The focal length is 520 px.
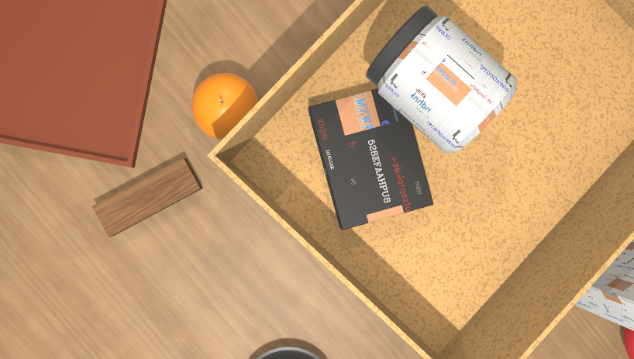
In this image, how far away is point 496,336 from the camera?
1.567ft

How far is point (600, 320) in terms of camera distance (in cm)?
55.3

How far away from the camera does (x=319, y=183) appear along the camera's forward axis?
533 millimetres

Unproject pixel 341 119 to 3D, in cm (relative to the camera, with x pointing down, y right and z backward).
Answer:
(-5.9, 2.4, -50.7)

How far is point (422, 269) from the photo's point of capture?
1.769 ft

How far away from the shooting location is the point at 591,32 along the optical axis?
55.0cm

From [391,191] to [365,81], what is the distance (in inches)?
4.65

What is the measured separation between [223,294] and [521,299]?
0.949ft

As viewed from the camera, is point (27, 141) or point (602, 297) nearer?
point (602, 297)

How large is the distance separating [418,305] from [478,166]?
0.514 feet

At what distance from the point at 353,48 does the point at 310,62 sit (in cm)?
10.4

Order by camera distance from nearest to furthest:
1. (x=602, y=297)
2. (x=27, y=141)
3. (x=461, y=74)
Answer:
(x=461, y=74) < (x=602, y=297) < (x=27, y=141)

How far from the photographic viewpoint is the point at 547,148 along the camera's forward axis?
1.795 ft

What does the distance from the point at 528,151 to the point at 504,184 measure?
0.043 meters

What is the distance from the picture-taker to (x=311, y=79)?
1.749ft

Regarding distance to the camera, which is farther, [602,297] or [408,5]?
[408,5]

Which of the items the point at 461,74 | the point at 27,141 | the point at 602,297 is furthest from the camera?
the point at 27,141

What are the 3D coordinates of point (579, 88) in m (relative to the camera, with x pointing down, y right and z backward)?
(-0.095, 0.276, -0.549)

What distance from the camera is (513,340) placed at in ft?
1.481

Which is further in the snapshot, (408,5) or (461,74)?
(408,5)

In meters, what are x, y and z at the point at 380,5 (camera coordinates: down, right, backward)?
(-0.178, 0.065, -0.537)

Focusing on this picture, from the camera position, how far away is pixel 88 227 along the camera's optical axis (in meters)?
0.523

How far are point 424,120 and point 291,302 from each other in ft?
0.749
